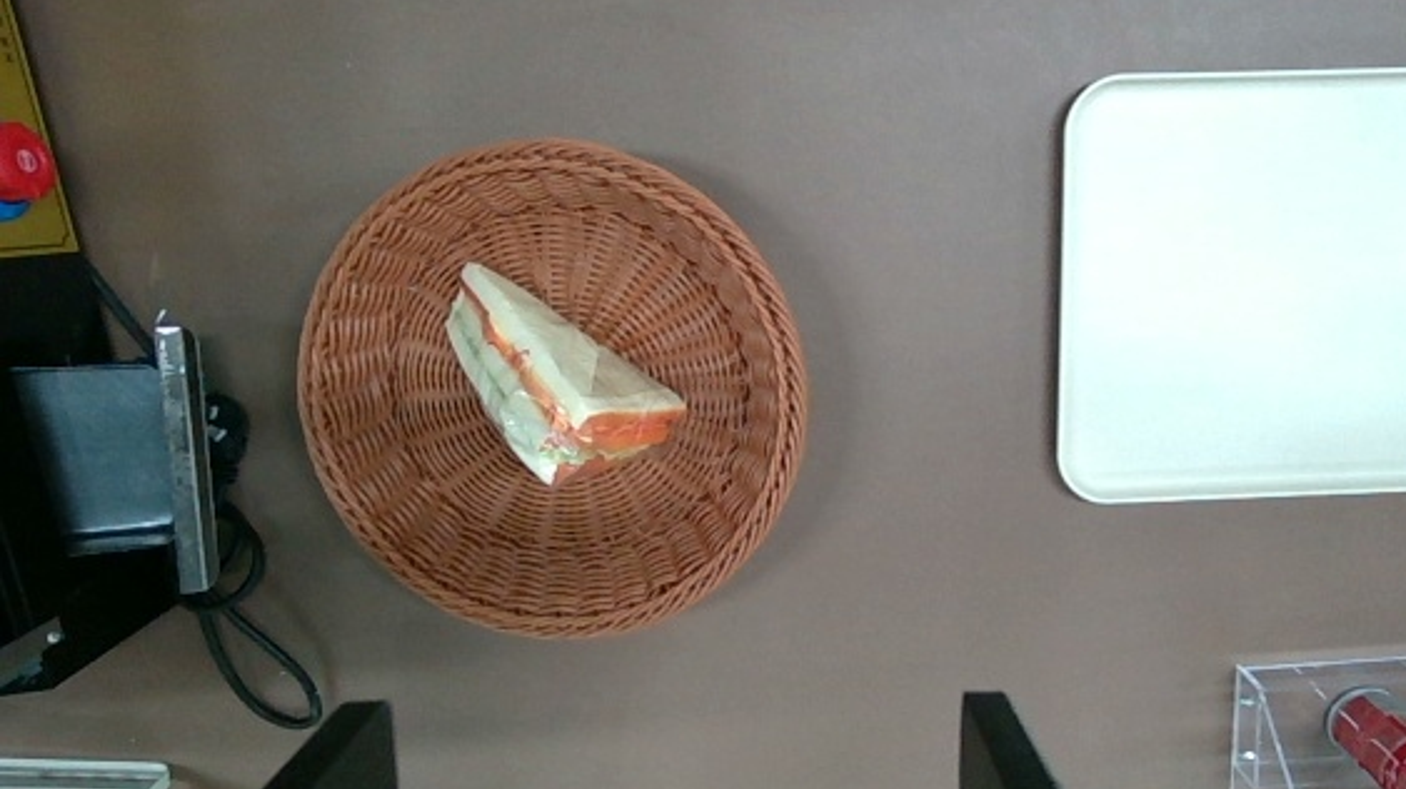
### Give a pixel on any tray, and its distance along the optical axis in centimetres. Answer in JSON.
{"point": [1324, 285], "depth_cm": 61}

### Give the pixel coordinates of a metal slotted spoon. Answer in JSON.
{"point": null}

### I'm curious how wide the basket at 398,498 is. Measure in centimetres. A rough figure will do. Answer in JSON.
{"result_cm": 29}

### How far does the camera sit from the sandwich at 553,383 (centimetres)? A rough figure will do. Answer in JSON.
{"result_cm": 50}

